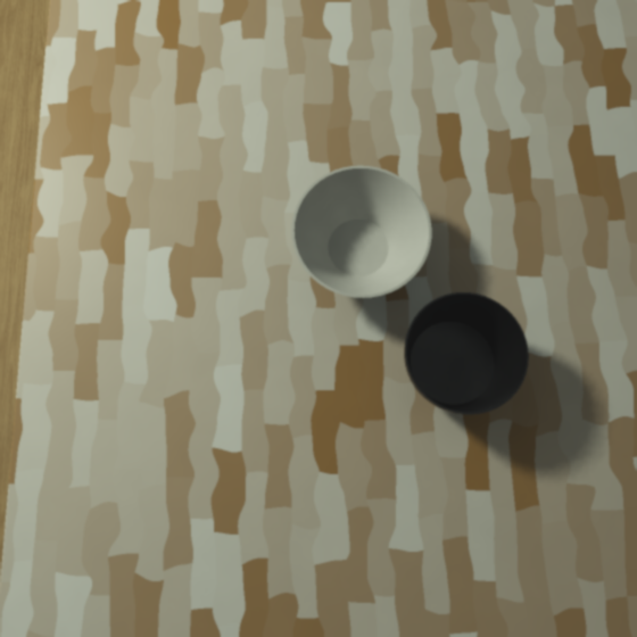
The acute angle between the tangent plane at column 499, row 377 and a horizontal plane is 75°.
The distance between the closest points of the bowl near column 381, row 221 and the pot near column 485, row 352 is 3.4 cm.
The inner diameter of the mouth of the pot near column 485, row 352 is 12.3 cm.
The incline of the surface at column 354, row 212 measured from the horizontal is 55°.
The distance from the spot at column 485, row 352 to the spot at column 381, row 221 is 19.5 cm.
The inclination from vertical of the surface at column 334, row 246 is 89°.
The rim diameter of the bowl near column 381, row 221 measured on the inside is 14.9 cm.
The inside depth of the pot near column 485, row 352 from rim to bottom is 7.0 cm.
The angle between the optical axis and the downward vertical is 13°.
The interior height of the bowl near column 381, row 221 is 5.7 cm.
